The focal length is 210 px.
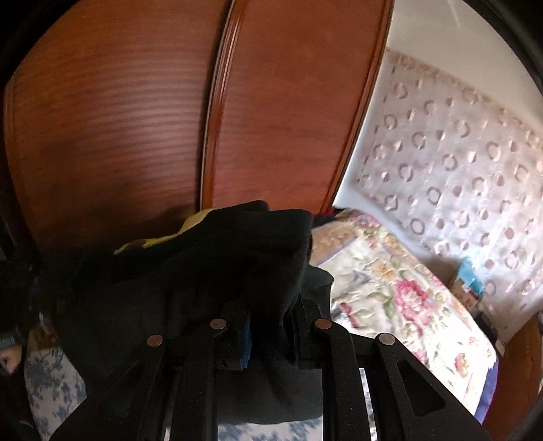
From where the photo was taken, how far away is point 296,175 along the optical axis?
109.6 centimetres

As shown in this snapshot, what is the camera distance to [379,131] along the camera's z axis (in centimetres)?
159.2

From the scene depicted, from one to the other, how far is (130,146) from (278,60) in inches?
23.06

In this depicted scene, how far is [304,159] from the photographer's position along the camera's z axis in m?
1.052

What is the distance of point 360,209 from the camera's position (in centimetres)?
197.8

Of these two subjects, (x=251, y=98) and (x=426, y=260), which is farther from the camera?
(x=426, y=260)

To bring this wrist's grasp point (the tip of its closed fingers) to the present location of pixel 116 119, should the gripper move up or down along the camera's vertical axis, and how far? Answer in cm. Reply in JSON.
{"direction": "up", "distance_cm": 38.8}

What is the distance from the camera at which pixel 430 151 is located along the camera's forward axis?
128.8cm

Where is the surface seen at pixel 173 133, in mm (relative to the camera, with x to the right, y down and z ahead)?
(-316, -344, 627)

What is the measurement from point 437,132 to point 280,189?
1362 mm

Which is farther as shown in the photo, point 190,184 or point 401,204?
point 401,204

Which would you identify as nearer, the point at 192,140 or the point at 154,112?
the point at 154,112

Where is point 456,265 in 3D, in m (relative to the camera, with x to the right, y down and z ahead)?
(1.518, 0.229, 1.300)

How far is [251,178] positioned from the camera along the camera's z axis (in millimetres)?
921

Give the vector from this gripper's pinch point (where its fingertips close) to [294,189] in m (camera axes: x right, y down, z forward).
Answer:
(0.130, -0.289, 1.031)

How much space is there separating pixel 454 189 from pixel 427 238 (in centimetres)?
48.3

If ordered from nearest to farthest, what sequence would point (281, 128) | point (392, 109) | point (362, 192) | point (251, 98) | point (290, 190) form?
point (251, 98), point (281, 128), point (290, 190), point (392, 109), point (362, 192)

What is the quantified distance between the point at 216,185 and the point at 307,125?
0.498m

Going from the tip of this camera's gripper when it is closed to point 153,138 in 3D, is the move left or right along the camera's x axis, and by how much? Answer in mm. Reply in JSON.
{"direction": "left", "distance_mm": 374}

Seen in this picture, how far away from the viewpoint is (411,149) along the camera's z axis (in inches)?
55.82

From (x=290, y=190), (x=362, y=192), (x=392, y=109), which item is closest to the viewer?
(x=290, y=190)

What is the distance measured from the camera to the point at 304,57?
2.102ft

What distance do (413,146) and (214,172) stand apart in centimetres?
156.9

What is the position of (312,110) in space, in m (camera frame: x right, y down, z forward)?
(0.191, -0.567, 0.861)

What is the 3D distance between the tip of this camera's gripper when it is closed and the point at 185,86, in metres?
0.700

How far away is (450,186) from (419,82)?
0.882 metres

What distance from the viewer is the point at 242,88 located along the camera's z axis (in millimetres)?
625
